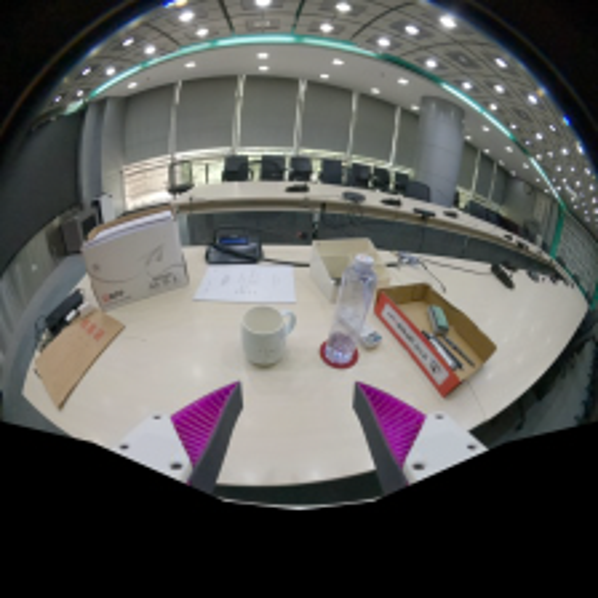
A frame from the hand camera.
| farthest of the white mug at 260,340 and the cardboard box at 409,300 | The cardboard box |
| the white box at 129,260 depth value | 51 centimetres |
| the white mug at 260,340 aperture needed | 8 centimetres |
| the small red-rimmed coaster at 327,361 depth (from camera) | 49 centimetres |
